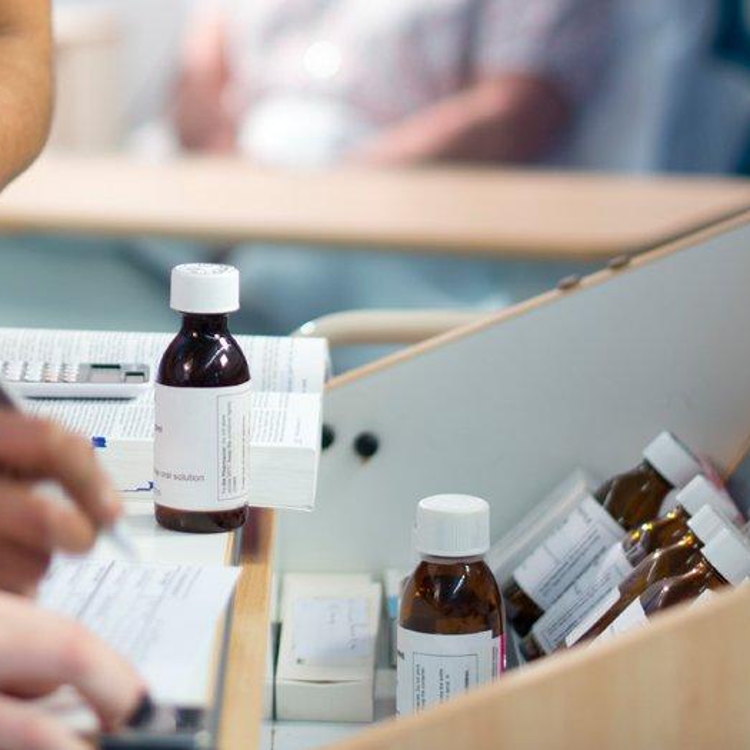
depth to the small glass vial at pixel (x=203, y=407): 118 cm
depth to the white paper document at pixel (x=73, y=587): 111 cm
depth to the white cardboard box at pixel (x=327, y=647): 129 cm
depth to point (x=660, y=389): 140 cm
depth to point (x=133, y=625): 106 cm
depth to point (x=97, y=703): 96 cm
